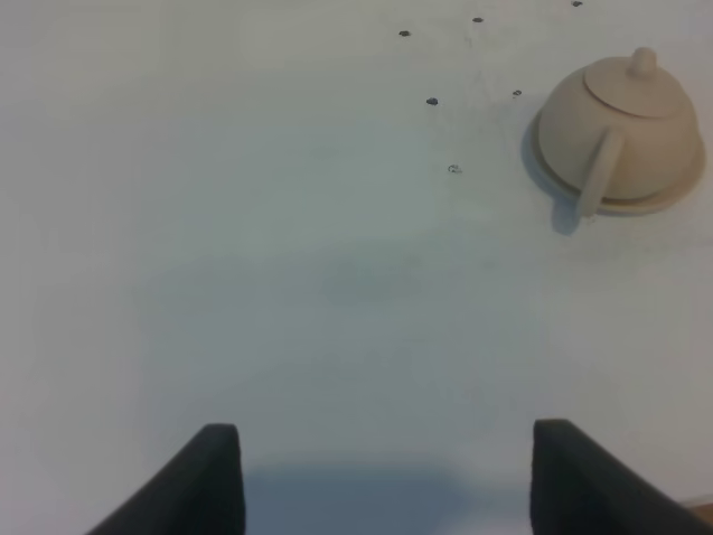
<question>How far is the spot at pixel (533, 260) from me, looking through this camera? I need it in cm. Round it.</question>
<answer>approx. 38 cm</answer>
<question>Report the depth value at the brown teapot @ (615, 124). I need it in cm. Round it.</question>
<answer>approx. 35 cm</answer>
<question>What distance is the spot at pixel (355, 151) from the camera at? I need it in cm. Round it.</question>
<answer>approx. 42 cm</answer>
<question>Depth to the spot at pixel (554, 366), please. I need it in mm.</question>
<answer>approx. 340 mm</answer>
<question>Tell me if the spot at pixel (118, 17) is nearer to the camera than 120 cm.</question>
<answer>yes</answer>
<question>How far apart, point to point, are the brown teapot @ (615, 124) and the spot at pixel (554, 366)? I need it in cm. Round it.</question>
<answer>approx. 13 cm</answer>
